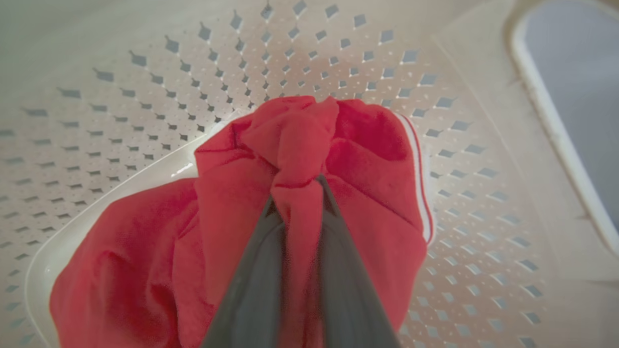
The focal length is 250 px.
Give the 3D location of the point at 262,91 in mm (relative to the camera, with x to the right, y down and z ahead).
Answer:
(-30, -53, 156)

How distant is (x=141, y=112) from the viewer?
0.119 metres

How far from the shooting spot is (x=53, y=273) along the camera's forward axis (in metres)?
0.164

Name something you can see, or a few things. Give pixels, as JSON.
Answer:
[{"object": "clothes", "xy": [298, 142]}]

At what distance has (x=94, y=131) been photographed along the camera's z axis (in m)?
0.112

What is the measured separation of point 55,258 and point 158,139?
0.118 metres

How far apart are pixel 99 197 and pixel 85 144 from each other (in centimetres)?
6.7

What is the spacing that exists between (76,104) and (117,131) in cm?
3.0

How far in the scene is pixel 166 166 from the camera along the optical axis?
0.179m

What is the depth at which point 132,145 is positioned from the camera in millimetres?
140

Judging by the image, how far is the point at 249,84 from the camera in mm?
145

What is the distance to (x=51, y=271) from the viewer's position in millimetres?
163

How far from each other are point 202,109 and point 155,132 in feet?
0.097

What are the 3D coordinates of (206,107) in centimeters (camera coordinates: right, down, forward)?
(-6.2, -4.0, 14.5)

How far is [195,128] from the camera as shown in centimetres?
16.1
